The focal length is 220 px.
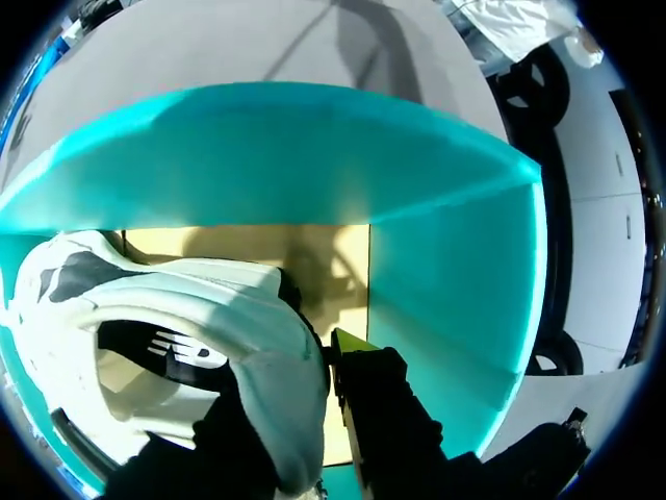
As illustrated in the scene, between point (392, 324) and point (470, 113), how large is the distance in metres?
0.30

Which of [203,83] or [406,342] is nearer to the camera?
[406,342]

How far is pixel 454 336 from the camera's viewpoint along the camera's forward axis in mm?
79

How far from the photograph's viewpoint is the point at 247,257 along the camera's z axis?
0.15m

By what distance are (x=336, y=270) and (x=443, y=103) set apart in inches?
9.60

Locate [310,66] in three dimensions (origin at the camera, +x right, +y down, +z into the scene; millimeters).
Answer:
(-16, -188, 168)

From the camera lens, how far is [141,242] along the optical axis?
0.14 metres

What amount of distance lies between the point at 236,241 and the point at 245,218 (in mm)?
30

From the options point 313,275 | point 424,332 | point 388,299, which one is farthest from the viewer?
point 313,275

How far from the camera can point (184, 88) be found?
0.468 ft

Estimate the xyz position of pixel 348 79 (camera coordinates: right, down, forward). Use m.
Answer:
(0.022, -0.174, 0.176)

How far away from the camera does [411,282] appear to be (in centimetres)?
11.6

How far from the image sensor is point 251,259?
6.15 inches

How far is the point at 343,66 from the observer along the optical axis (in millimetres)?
175

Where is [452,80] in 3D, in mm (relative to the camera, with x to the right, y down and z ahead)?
(182, -244, 208)

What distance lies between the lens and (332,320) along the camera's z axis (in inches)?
6.67

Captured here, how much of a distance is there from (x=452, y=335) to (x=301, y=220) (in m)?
0.11

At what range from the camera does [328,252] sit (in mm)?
167

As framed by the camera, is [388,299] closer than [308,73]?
Yes

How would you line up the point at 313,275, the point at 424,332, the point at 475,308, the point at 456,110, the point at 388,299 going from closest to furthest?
1. the point at 475,308
2. the point at 424,332
3. the point at 388,299
4. the point at 313,275
5. the point at 456,110

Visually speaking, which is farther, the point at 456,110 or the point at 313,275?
the point at 456,110

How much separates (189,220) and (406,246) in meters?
0.14

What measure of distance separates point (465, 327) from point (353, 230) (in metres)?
0.11
